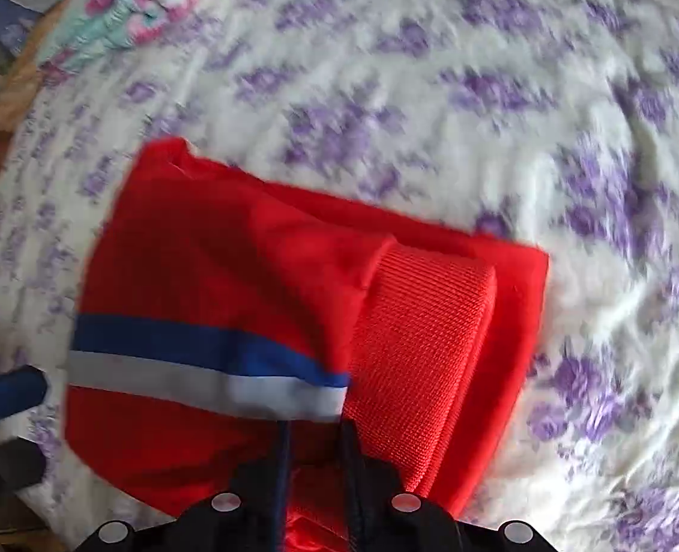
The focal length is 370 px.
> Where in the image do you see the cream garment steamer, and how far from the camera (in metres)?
not found
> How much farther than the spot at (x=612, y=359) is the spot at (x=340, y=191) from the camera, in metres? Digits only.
0.067
